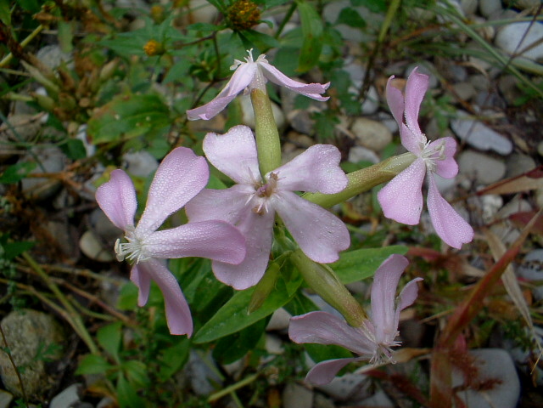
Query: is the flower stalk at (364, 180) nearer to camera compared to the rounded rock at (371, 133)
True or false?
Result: true
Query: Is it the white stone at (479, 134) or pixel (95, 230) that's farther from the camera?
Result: It's the white stone at (479, 134).
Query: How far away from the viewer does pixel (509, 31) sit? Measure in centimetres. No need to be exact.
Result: It's roughly 29 cm from the lens.
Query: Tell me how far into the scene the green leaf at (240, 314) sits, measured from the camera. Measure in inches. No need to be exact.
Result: Depth: 6 in.
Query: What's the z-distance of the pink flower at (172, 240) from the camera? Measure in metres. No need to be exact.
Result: The pink flower at (172, 240) sits about 0.13 m away.
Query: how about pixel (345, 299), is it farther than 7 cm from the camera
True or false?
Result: true
